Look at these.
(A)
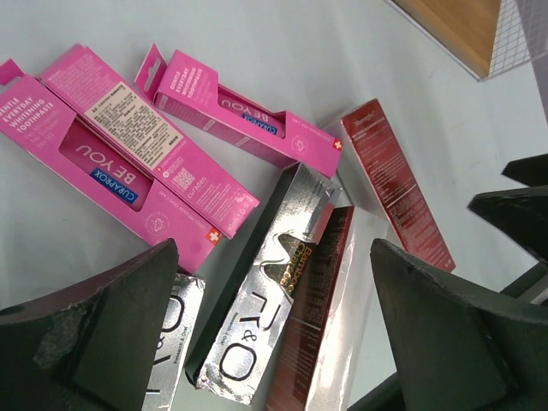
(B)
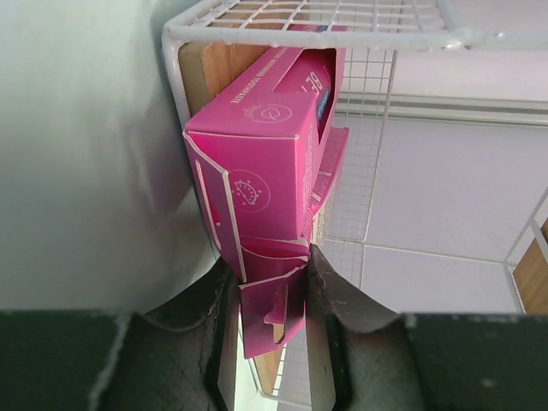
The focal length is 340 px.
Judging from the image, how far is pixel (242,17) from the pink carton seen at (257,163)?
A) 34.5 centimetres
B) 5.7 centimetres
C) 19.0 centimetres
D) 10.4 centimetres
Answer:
B)
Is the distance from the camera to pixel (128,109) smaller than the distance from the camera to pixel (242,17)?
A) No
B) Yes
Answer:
B)
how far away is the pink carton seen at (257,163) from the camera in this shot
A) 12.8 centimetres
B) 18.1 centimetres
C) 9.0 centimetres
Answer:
C)
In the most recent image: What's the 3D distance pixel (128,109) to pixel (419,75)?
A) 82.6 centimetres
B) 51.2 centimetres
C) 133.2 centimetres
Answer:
B)
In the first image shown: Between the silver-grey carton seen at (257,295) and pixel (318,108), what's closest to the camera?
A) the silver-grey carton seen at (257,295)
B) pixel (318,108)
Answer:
A)
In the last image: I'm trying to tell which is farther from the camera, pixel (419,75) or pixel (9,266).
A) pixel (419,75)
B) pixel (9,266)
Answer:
A)
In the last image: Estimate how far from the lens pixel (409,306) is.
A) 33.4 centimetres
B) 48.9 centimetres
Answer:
B)
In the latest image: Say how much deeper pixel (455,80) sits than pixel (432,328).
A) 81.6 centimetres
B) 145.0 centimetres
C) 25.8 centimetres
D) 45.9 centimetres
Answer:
D)
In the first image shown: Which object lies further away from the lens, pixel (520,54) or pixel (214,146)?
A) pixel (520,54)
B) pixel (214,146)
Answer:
A)
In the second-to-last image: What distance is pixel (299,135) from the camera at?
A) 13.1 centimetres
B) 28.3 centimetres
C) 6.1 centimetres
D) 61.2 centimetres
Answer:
B)
